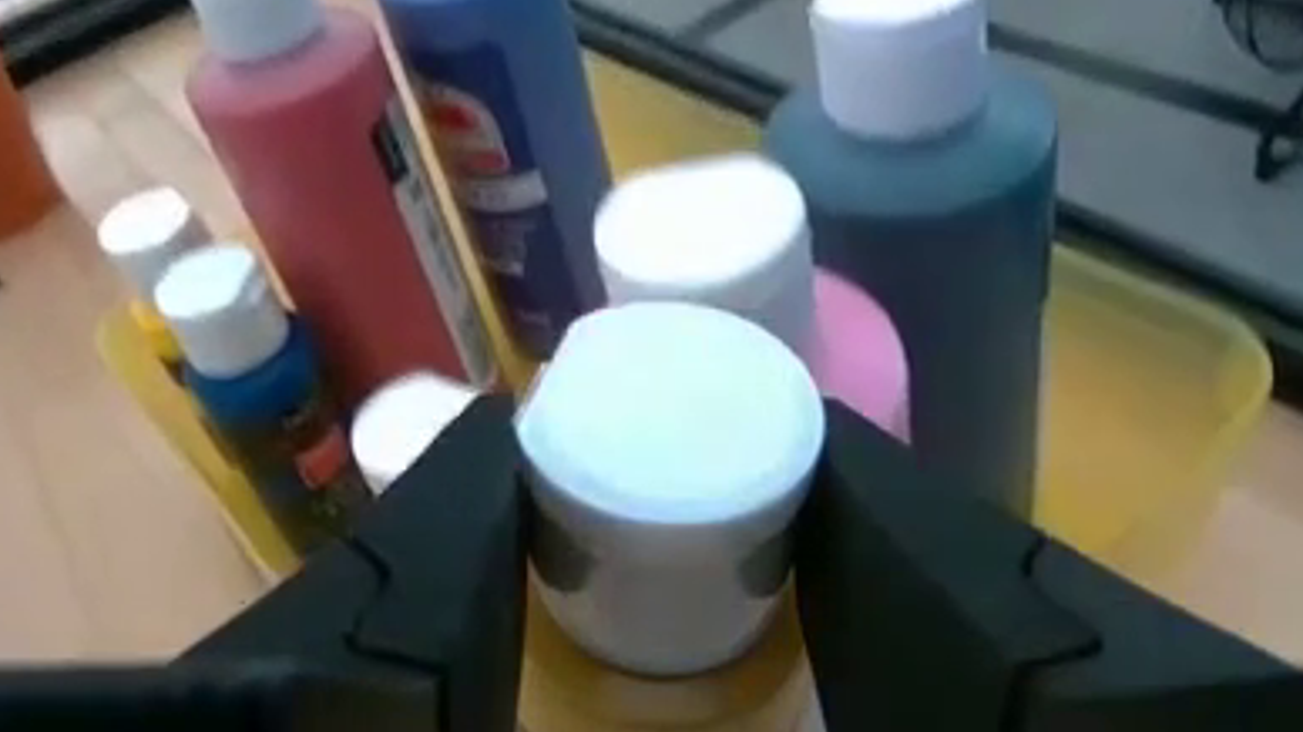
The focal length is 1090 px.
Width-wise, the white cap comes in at 2.3 cm.
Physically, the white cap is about 3.3 cm in length.
